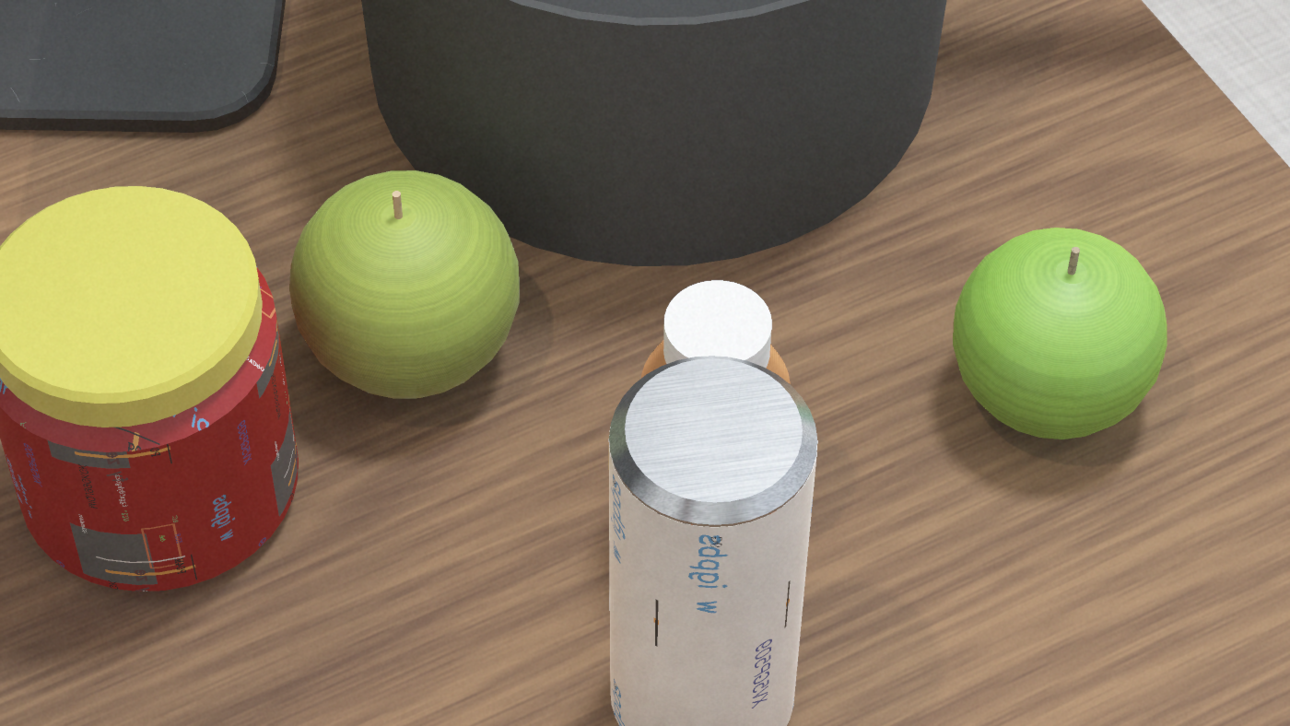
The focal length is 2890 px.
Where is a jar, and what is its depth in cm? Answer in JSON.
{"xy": [142, 389], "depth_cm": 78.4}
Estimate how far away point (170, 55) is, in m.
0.977
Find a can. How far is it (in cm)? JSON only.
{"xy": [708, 544], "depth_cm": 72.5}
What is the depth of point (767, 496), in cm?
72.0
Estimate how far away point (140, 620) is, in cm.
85.3
